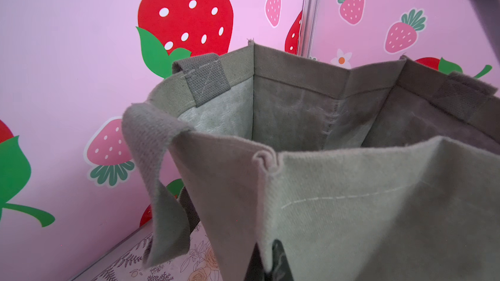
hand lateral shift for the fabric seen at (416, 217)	3 in to the right
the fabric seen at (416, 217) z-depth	5 in
